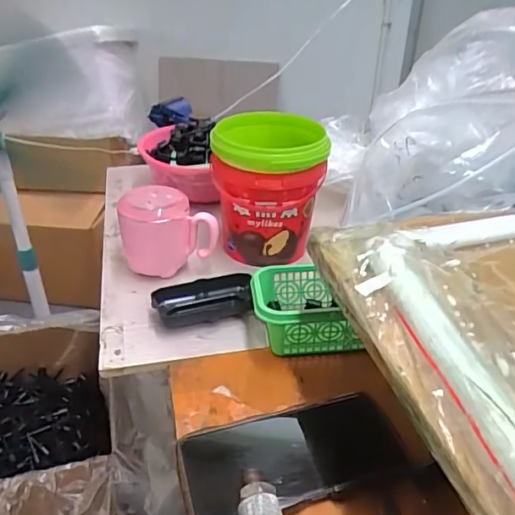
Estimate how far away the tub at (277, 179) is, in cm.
61.9
